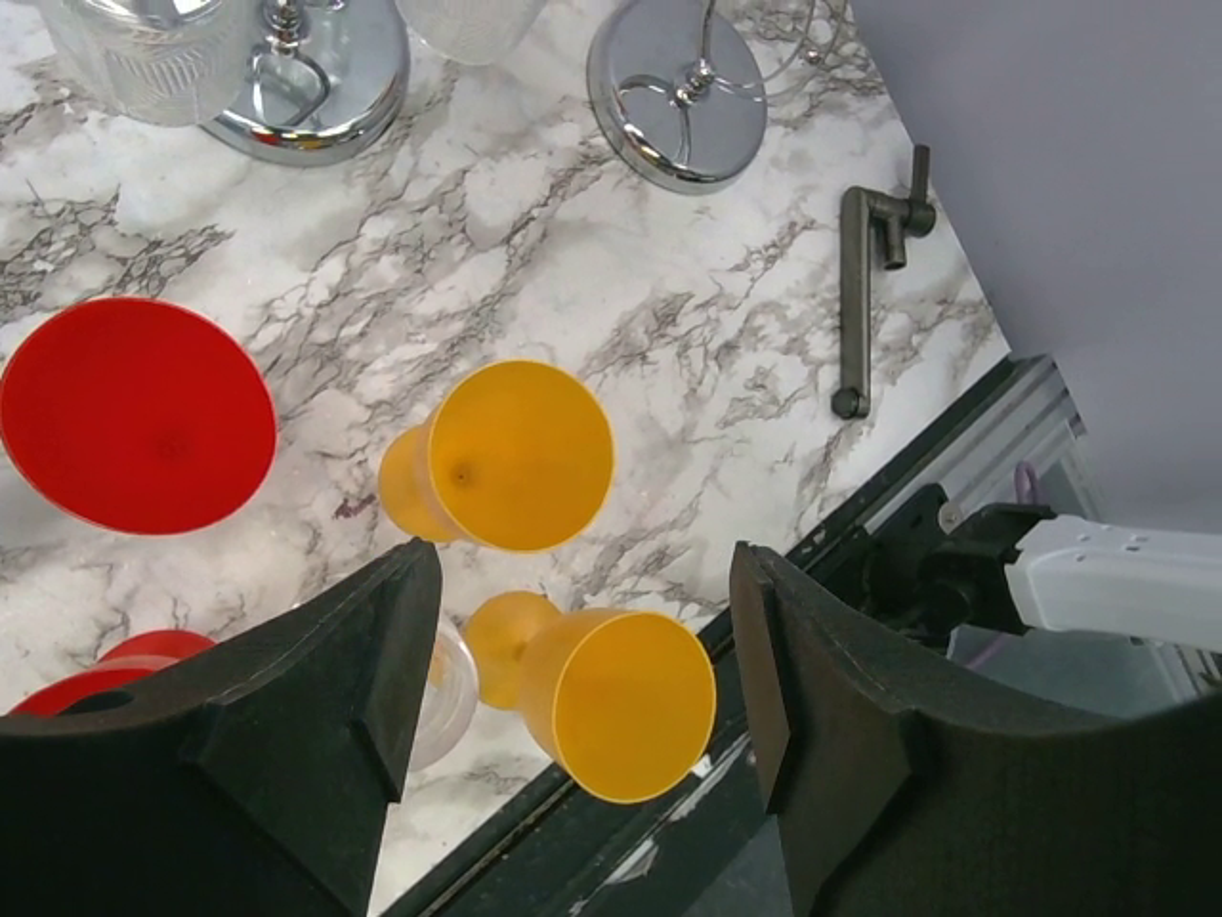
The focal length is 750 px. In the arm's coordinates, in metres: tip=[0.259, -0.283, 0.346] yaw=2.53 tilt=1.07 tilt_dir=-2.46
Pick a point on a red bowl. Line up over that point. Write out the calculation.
Red bowl: pixel (86, 428)
Where the gripper would land: (356, 562)
Error right in the picture ≈ -0.115 m
Error up in the picture ≈ 0.047 m
Picture right, in the arm's axes = (cos(yaw), sin(yaw)) = (cos(2.53), sin(2.53)) = (-0.819, 0.574)
Picture up, in the arm's axes = (-sin(yaw), cos(yaw)) = (-0.574, -0.819)
Move = error right * picture right + error up * picture up = -0.115 * (-0.819, 0.574) + 0.047 * (-0.574, -0.819) = (0.067, -0.105) m
Target = tip + move = (0.259, -0.283) + (0.067, -0.105) = (0.326, -0.388) m
Distance to move = sqrt(0.067^2 + (-0.105)^2) = 0.125 m
Lined up already (within 0.02 m)? 0.125 >= 0.02, so no
